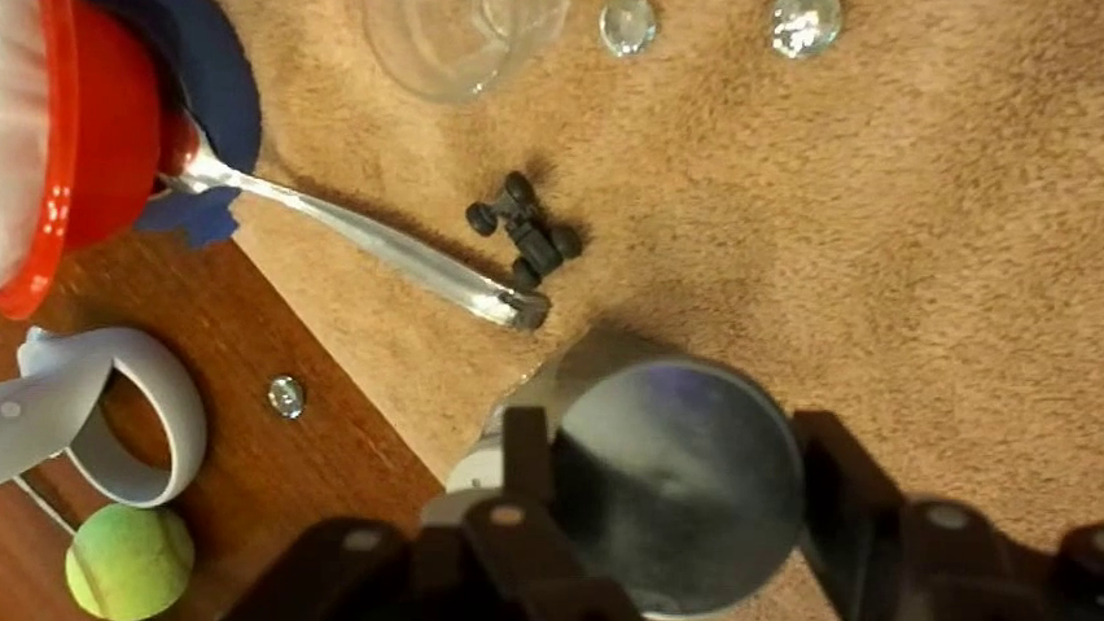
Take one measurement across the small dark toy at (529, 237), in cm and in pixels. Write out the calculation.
Physical span ≈ 3.5 cm
Opposite edges: (498, 194), (554, 270)
Apparent span = sqrt((554 - 498)^2 + (270 - 194)^2) = 94 px
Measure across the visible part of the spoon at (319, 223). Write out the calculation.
Physical span ≈ 16.0 cm
Opposite edges: (185, 155), (531, 330)
Apparent span = sqrt((531 - 185)^2 + (330 - 155)^2) = 388 px
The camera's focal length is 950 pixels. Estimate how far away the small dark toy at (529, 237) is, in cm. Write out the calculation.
Distance = focal length * physical span / apparent span = 950 * 3.5 / 94 = 35.4 cm
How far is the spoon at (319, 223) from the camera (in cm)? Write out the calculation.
Distance = focal length * physical span / apparent span = 950 * 16.0 / 388 = 39.2 cm
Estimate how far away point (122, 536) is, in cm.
49.1
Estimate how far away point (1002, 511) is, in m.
0.31
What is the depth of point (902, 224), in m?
0.29
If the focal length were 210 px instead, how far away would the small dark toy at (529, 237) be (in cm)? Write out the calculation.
Distance = focal length * physical span / apparent span = 210 * 3.5 / 94 = 7.8 cm
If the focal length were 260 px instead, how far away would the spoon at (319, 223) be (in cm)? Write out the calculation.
Distance = focal length * physical span / apparent span = 260 * 16.0 / 388 = 10.7 cm
